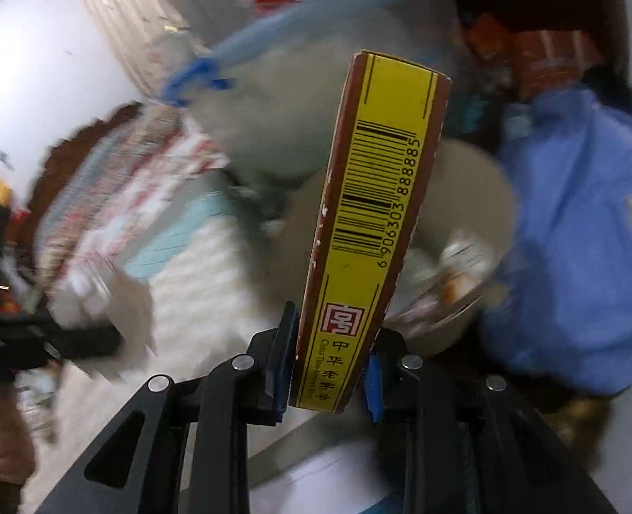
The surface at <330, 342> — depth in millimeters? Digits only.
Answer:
94
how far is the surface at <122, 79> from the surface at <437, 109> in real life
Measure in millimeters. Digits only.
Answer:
2750
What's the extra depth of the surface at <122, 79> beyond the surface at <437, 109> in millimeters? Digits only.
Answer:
1545
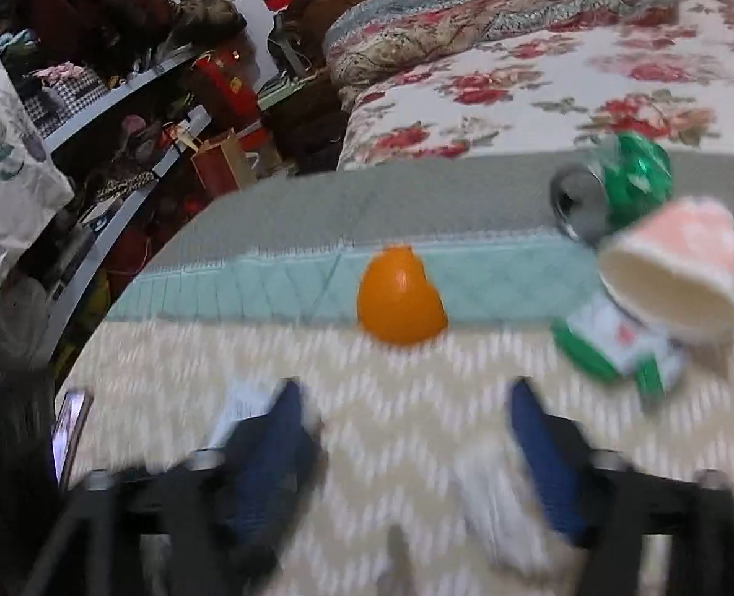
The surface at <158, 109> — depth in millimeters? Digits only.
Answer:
1460
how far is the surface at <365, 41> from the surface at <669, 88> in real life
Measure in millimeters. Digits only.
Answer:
983
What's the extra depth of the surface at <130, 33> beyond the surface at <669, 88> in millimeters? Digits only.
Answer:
612
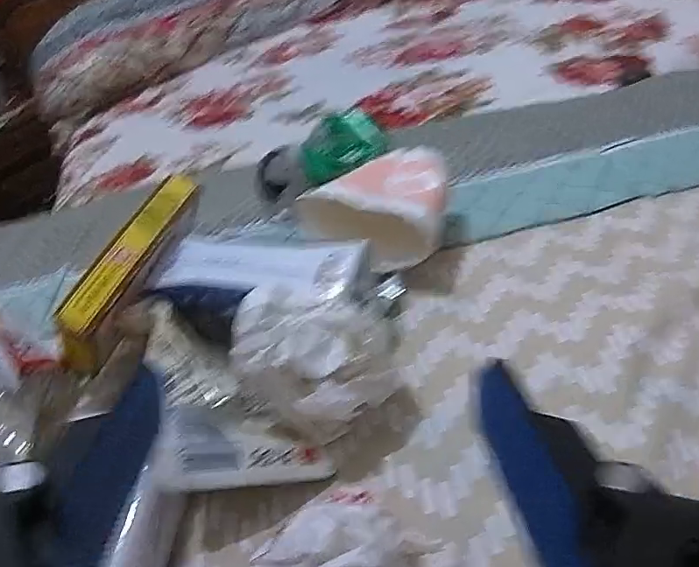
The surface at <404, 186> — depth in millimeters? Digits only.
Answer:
323
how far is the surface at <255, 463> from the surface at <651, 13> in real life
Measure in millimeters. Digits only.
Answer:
1087
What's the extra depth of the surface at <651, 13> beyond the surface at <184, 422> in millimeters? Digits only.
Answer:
641
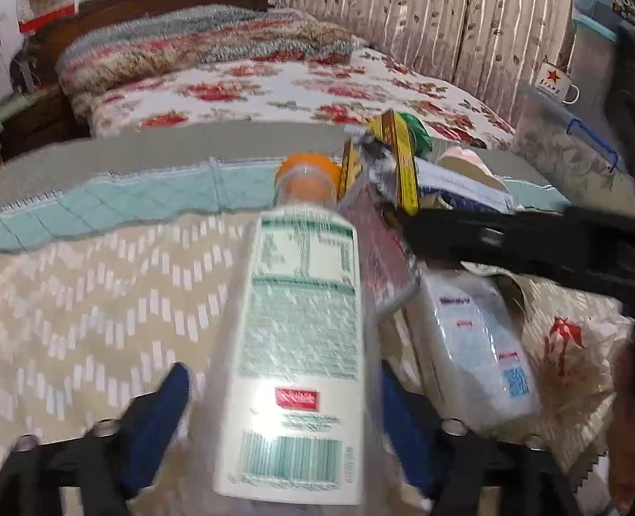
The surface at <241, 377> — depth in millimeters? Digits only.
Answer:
83
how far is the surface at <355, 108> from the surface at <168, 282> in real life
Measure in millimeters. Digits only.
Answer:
749
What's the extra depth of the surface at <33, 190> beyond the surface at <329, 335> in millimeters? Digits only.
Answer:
127
